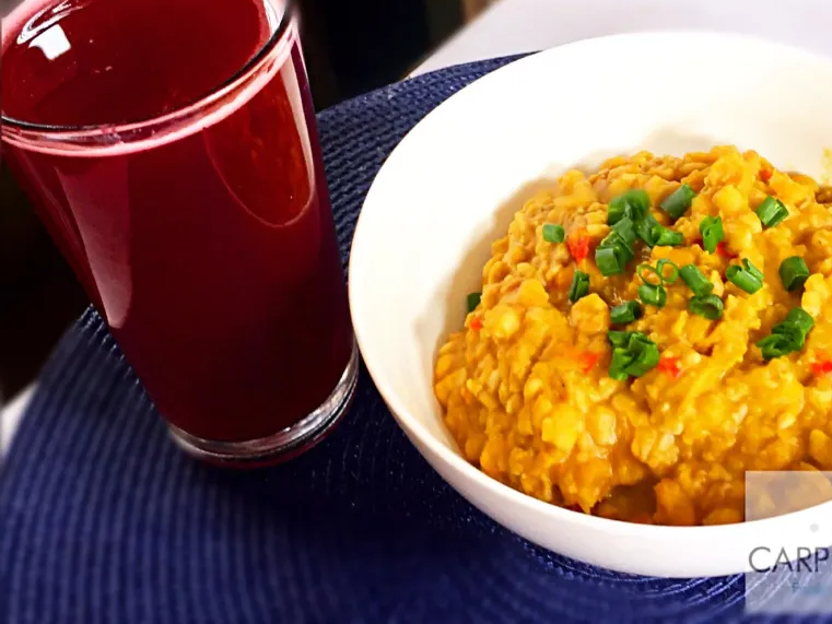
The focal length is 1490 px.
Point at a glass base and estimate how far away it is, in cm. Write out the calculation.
Location: (281, 438)
Edges: (196, 458), (351, 399)
Span in pixels = √((351 − 196)² + (458 − 399)²) = 166 px
Real span ≈ 4.6 cm
Depth = focal length × real span ÷ span in pixels = 1490 × 4.6 ÷ 166 = 41.3 cm
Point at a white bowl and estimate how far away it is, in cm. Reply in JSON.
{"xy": [667, 115], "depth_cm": 43.3}
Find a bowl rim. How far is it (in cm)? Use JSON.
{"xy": [692, 532], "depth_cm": 32.3}
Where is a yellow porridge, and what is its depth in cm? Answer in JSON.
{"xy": [679, 340], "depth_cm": 35.9}
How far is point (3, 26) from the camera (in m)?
0.36
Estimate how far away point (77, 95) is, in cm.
35.5
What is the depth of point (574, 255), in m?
0.39
